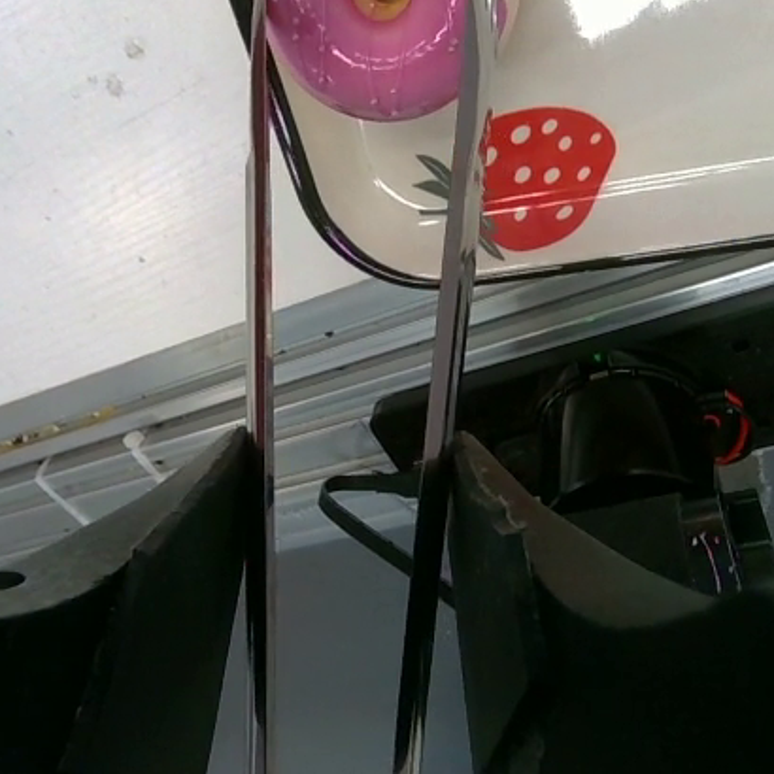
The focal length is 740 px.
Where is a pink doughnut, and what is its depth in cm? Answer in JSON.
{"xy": [367, 10], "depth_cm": 14.5}
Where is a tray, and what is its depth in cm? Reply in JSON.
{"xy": [731, 76], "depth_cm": 21.4}
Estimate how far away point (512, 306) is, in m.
0.29
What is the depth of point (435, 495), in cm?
12.9
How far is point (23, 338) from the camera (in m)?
0.33
